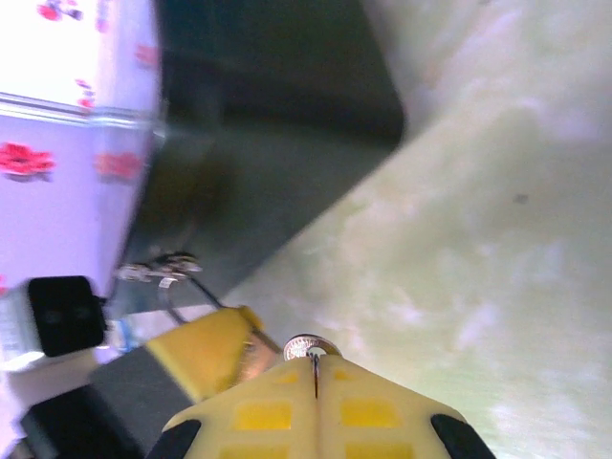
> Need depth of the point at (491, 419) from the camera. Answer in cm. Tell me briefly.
Maybe 12.8 cm.
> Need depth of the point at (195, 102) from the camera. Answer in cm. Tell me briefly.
Maybe 9.9 cm.
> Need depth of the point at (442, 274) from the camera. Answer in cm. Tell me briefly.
Maybe 14.4 cm.
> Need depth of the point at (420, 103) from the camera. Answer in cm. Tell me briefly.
Maybe 15.2 cm.
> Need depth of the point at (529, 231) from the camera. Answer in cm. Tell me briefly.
Maybe 11.9 cm.
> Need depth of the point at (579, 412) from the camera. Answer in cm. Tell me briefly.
Maybe 10.8 cm.
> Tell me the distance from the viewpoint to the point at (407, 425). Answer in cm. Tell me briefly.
Close to 6.1 cm.
